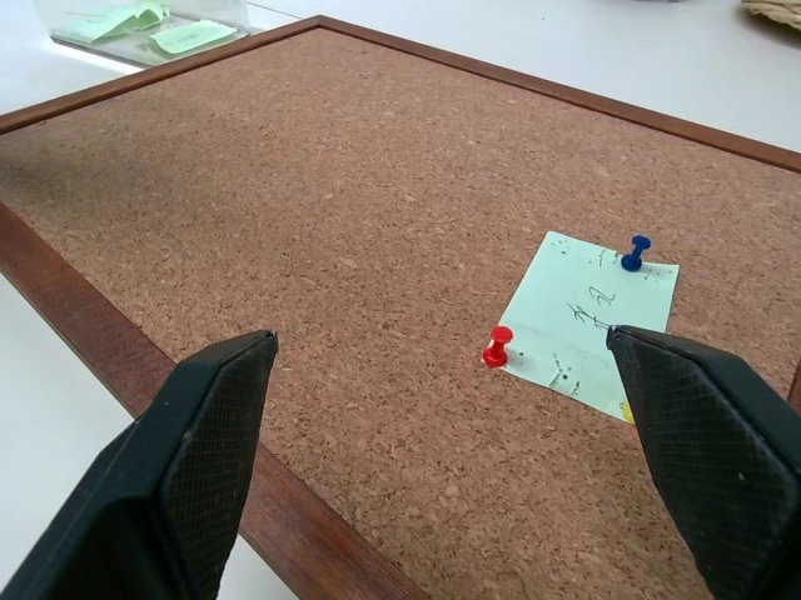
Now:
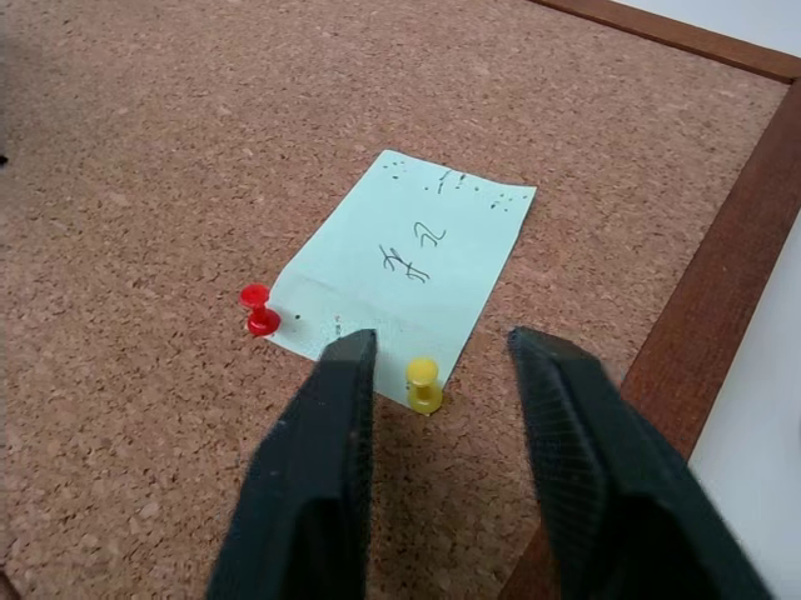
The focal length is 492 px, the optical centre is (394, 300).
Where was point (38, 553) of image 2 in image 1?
[376, 518]
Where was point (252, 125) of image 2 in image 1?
[436, 210]
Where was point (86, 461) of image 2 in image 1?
[391, 455]
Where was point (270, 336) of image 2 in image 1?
[504, 367]
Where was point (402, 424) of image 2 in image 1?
[624, 433]
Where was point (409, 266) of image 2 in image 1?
[595, 319]
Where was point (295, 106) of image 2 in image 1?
[466, 196]
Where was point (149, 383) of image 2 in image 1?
[420, 399]
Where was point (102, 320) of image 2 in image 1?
[367, 352]
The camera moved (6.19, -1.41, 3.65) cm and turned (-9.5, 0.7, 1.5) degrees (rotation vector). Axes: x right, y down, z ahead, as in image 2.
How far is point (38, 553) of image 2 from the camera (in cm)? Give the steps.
In image 1: (376, 518)
Lens distortion: small
With the camera's turn undone = (376, 518) rotated by (9.5, -0.7, -1.5) degrees = (376, 427)
Parallax in x = 376 - 38 = 338 px
Pixels from centre = 376 - 394 = -18 px
Depth = (focal length * move right - pixels from centre * move ahead) / parallax = (492 * 6.19 - (-18) * 3.65) / 338 = (3045.48 - (-65.7)) / 338 = 3111.18 / 338 = 9.2 cm
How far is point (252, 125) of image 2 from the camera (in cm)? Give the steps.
In image 1: (436, 210)
Lens distortion: small
With the camera's turn undone = (436, 210) rotated by (9.5, -0.7, -1.5) degrees = (428, 121)
Parallax in x = 428 - 252 = 176 px
Pixels from centre = 428 - 394 = 34 px
Depth = (focal length * move right - pixels from centre * move ahead) / parallax = (492 * 6.19 - 34 * 3.65) / 176 = (3045.48 - 124.1) / 176 = 2921.38 / 176 = 16.6 cm
